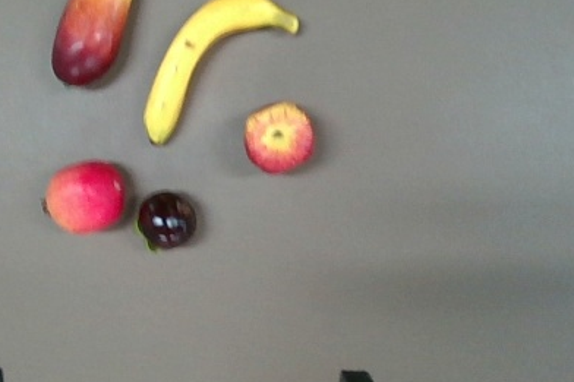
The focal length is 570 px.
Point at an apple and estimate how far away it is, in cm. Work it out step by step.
Location: (82, 201)
Edge pixels: (44, 196), (125, 196)
Apparent size = 125 - 44 = 81 px
Real size: about 8.0 cm
Distance = focal length * real size / apparent size = 570 * 8.0 / 81 = 56.3 cm
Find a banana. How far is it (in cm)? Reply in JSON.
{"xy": [236, 10], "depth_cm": 56.0}
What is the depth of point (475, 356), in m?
0.58
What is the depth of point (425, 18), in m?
0.57
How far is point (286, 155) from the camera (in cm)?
53.0
